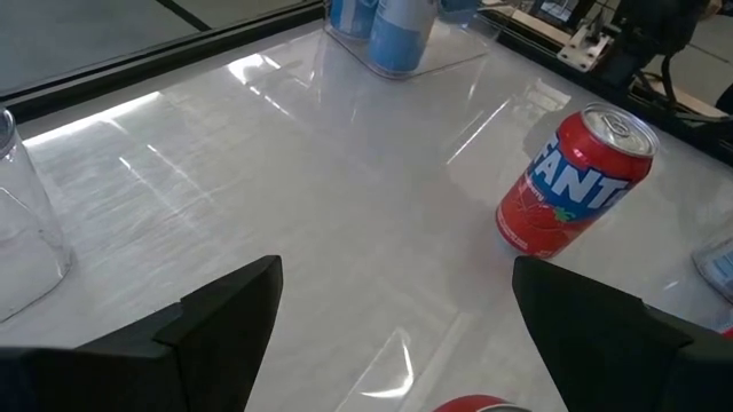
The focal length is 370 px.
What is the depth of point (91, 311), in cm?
21.7
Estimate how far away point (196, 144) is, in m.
0.32
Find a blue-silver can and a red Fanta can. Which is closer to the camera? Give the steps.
Blue-silver can: at (410, 29), depth: about 40.2 cm
Red Fanta can: at (591, 164), depth: about 23.9 cm
Comparison: 23.9 < 40.2
Closer to the camera: red Fanta can
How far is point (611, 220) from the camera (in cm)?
37.2
